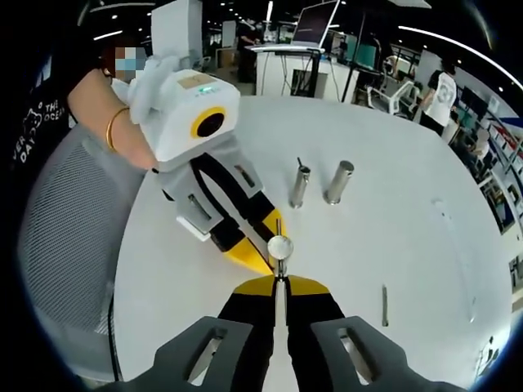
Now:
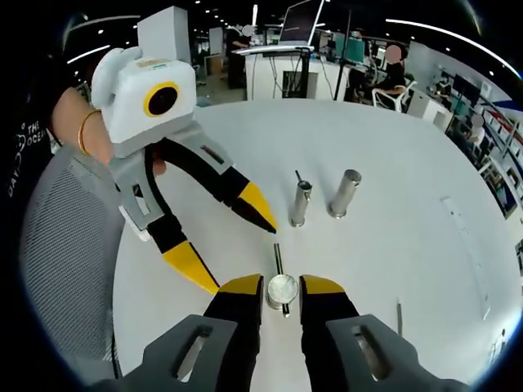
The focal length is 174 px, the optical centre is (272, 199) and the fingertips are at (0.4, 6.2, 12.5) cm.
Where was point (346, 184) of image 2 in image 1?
[341, 174]
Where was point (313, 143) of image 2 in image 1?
[316, 138]
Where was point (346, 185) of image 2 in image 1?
[340, 174]
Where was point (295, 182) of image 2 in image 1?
[296, 167]
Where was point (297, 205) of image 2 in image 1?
[296, 187]
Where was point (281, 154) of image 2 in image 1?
[286, 144]
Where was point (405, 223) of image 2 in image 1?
[393, 216]
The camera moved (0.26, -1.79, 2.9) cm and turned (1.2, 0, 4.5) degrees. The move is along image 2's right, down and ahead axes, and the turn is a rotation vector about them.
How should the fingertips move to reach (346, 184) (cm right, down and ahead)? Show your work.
In image 1: (341, 174)
Lens distortion: too large to triangulate
Depth: about 16.9 cm
Right of the camera: about 7.8 cm
Down from the camera: about -1.5 cm
From the fingertips = (right, down, depth) - fingertips = (7.8, -1.5, 16.9) - (0.4, 6.2, 12.5) = (7.4, -7.7, 4.4) cm
Between the fingers? no
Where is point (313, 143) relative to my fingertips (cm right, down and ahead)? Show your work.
In image 1: (316, 138)
Lens distortion: small
With the camera's turn undone = (316, 138) rotated by (-1.2, 0, -4.5) degrees = (311, 139)
Shift in y = 139 - 143 = -4 px, too small to triangulate
Depth: about 31.3 cm
Right of the camera: about 7.8 cm
Down from the camera: about -10.7 cm
From the fingertips = (right, down, depth) - fingertips = (7.8, -10.7, 31.3) - (0.4, 6.2, 12.5) = (7.4, -16.9, 18.8) cm
Between the fingers? no
